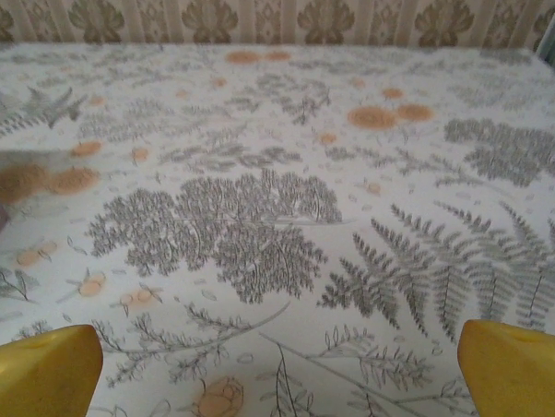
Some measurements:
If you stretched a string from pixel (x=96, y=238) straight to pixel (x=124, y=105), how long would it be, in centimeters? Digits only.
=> 16.5
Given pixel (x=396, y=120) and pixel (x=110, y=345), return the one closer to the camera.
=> pixel (x=110, y=345)
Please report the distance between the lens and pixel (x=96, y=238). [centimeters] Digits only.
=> 21.4
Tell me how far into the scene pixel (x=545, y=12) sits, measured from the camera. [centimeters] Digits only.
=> 42.0
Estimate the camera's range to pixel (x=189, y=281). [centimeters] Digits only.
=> 19.2
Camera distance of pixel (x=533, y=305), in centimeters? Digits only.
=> 18.2
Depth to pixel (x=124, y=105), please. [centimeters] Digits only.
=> 33.0
